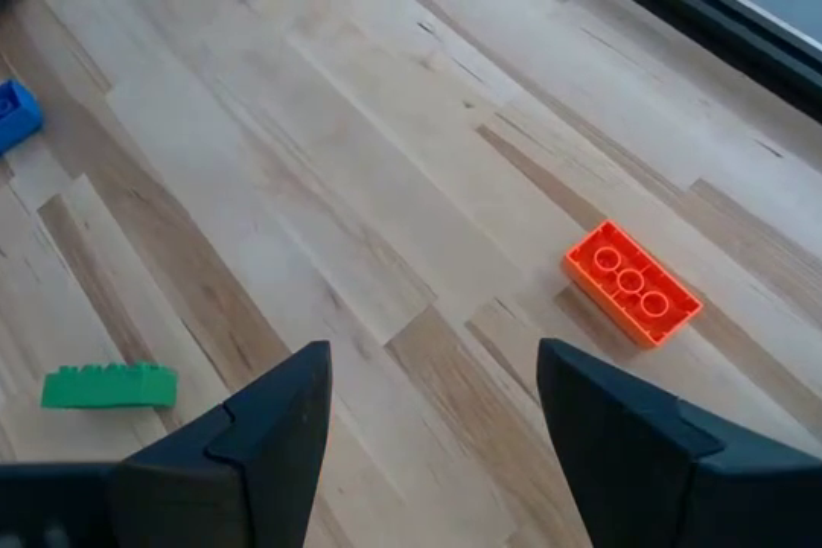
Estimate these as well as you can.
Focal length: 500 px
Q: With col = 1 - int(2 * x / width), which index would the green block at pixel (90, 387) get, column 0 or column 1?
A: column 1
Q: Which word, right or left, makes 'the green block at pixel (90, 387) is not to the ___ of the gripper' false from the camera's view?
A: left
